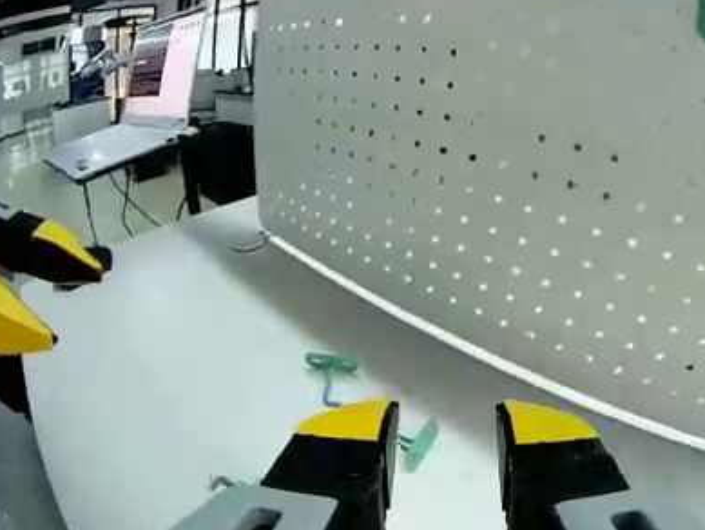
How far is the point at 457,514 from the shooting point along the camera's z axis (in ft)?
0.666

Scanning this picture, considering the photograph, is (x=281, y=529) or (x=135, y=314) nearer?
(x=281, y=529)

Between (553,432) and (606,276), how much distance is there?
18.9 centimetres

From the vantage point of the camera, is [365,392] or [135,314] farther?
[135,314]

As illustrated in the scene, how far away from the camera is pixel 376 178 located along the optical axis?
1.128ft

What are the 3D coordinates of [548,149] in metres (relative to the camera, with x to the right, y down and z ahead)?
(0.127, -0.075, 0.219)

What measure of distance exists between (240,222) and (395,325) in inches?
12.86

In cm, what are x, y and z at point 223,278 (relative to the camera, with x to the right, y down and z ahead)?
(-15.7, 1.9, 44.8)

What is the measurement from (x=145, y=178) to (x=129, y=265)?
334.5 centimetres

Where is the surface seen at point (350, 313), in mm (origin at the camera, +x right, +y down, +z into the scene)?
(-3, 49, 395)

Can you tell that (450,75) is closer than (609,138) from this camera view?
No

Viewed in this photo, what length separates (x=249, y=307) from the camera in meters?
0.402

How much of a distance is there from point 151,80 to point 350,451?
0.878 m

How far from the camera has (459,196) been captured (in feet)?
0.935

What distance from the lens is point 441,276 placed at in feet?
1.083

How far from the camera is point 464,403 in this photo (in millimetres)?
286

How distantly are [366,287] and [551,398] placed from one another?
0.218 m

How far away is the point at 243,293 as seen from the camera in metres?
0.425

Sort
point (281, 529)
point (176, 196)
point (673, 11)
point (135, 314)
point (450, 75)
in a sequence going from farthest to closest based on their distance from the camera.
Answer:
point (176, 196), point (135, 314), point (450, 75), point (673, 11), point (281, 529)

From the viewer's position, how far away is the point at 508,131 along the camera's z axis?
0.235 metres

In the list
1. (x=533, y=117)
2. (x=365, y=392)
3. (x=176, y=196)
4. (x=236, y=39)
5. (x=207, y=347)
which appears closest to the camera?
(x=533, y=117)

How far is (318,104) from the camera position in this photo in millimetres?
366

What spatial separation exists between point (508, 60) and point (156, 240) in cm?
52.0
